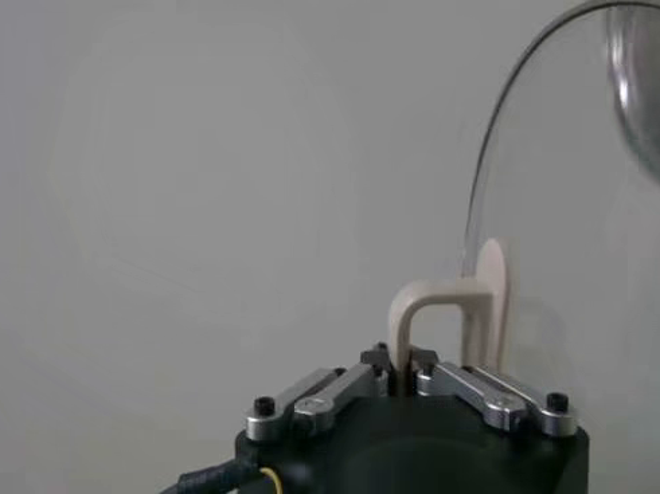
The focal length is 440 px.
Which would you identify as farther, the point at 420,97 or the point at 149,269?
the point at 149,269

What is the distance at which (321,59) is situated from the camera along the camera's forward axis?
567 millimetres

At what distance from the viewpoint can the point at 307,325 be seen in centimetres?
65.3

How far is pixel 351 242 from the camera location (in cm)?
60.9

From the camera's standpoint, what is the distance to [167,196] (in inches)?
26.02

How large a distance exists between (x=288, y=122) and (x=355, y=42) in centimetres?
13.3

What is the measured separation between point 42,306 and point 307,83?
562 mm

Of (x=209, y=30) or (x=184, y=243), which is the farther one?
(x=184, y=243)

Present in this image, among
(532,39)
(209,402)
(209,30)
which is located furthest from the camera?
(209,402)

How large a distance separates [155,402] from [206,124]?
45.0 centimetres

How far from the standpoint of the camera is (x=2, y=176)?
721mm

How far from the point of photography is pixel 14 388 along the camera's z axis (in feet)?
2.652

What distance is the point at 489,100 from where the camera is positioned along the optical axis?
528mm

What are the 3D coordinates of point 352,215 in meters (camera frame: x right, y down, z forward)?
(0.032, -0.043, 0.601)

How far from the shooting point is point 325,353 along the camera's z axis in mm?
656

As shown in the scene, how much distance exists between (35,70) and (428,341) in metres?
0.673

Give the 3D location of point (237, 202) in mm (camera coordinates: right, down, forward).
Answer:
(-129, -63, 636)

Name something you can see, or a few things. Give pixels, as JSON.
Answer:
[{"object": "handle", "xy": [456, 316]}]
